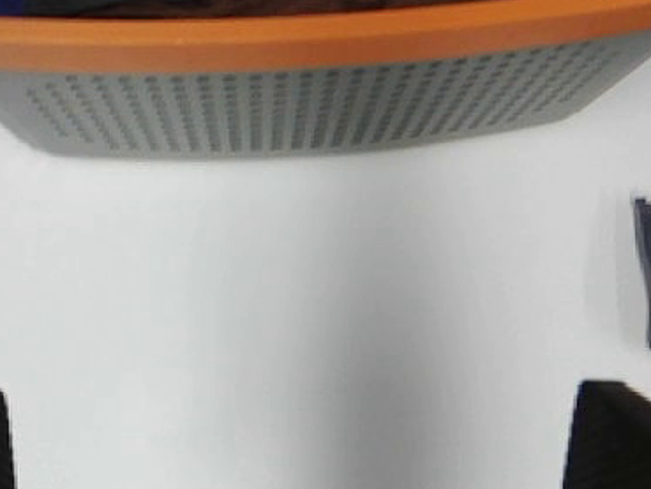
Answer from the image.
measured distance the spot at pixel (184,101) to the spot at pixel (433,408) (millimeters): 213
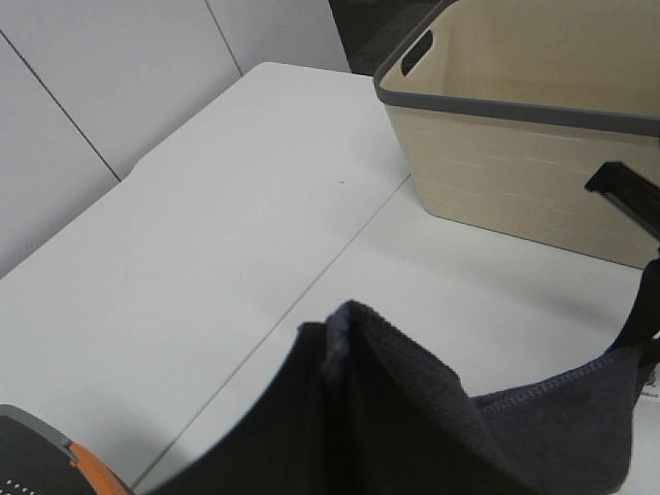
measured distance the spot at pixel (490,375) to the spot at pixel (158,238) (millimeters): 603
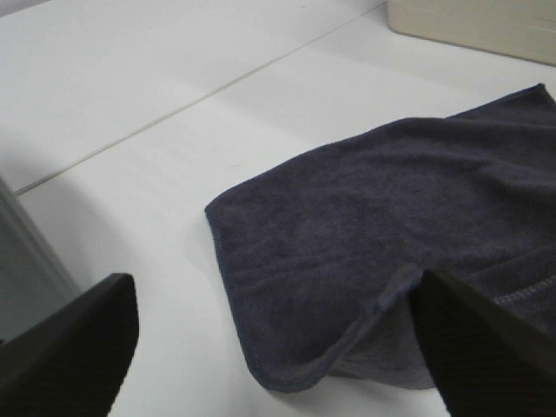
measured distance the spot at pixel (45,76) to the spot at pixel (51,343) (millimeters): 612
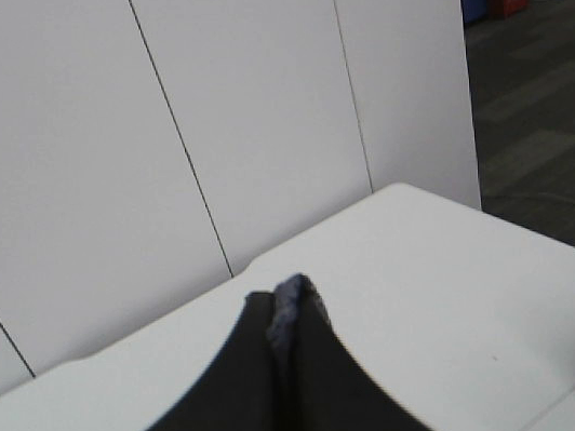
measured distance the spot at pixel (118,78) to the spot at pixel (490,108) (millimeters): 2966
